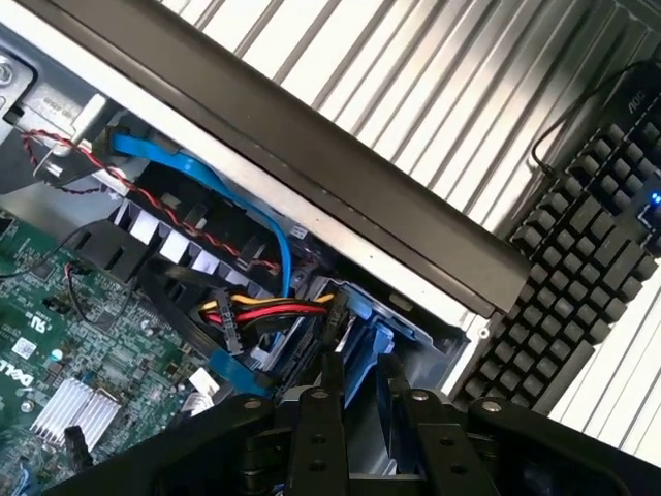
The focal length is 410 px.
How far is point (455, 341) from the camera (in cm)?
19.3
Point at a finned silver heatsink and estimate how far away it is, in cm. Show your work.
Position in the image: (74, 405)
Endpoints: (57, 445), (93, 389)
Size in pixels = sqrt((93 - 57)^2 + (445 - 389)^2) = 67 px
Actual size: about 4.8 cm
Distance = focal length * actual size / size in pixels = 410 * 4.8 / 67 = 29.4 cm
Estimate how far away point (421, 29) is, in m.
0.374
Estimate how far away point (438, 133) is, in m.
0.371
